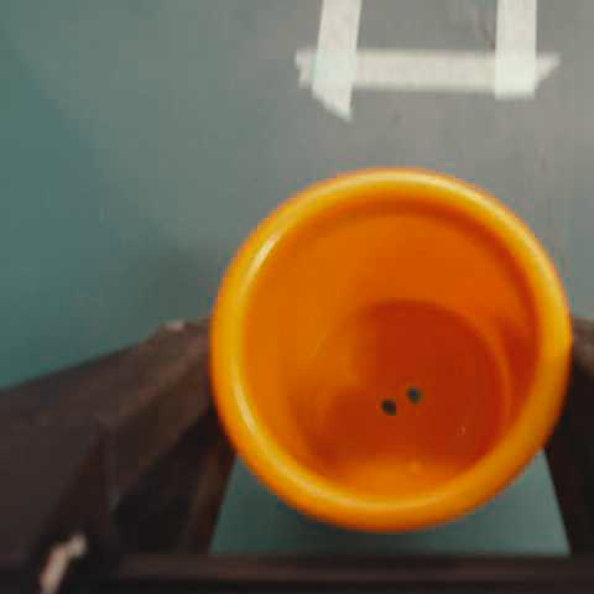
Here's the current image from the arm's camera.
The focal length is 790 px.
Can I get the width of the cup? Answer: ~5.4 cm
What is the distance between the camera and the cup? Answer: ~15.8 cm
